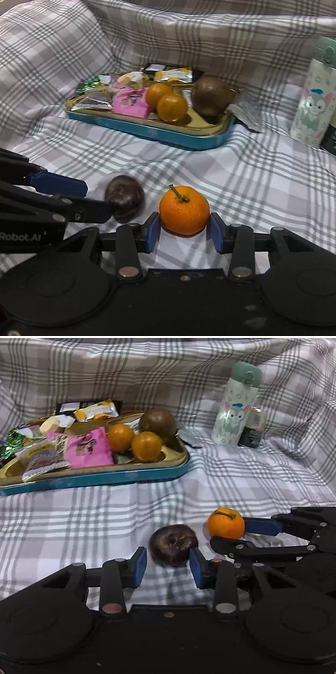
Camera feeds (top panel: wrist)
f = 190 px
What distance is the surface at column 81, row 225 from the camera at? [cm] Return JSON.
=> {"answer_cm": 16.6}
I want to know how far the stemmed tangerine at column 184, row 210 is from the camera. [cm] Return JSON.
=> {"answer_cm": 12.6}
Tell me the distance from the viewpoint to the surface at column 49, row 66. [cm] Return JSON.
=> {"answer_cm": 31.3}
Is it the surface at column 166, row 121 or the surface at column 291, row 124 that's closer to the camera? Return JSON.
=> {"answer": "surface at column 166, row 121"}
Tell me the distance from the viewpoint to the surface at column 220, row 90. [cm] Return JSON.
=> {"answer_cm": 24.8}
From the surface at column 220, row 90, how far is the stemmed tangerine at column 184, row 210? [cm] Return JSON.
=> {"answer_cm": 19.3}
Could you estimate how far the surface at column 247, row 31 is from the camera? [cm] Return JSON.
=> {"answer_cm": 24.1}
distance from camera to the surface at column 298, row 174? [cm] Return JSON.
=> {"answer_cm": 20.6}
